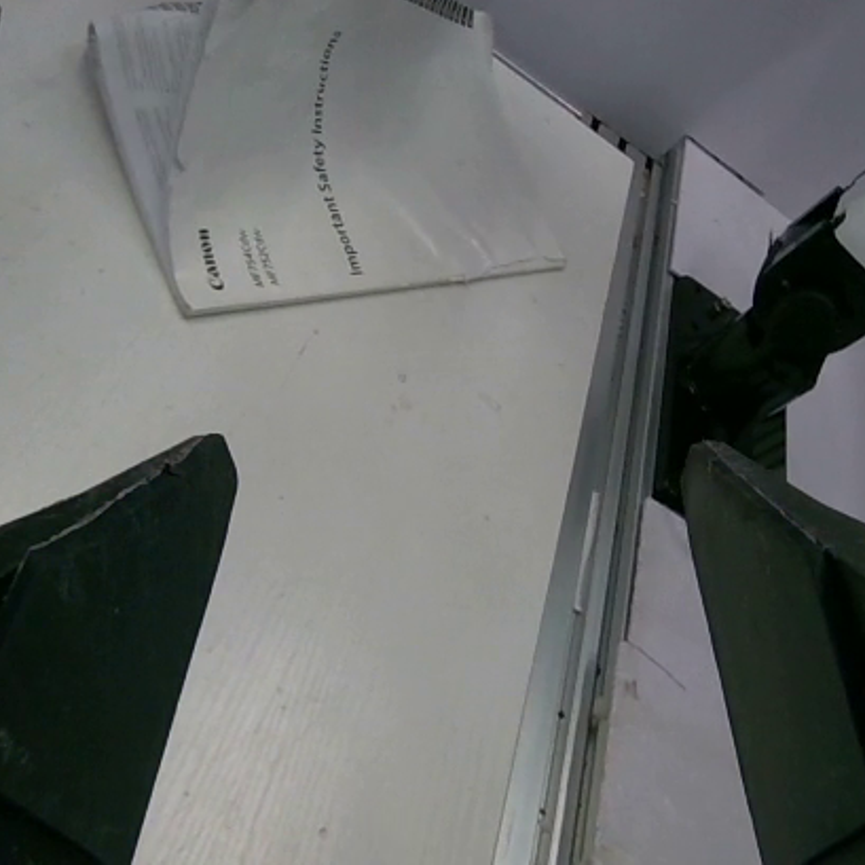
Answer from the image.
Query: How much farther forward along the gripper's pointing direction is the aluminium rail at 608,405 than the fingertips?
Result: 214 millimetres
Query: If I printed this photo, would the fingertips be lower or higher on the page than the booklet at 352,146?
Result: lower
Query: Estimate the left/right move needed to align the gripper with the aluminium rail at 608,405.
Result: right 78 millimetres
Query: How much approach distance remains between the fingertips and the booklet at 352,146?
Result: 305 millimetres
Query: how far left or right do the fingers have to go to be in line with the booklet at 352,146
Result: left 70 millimetres
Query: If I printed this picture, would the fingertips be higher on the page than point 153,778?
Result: yes
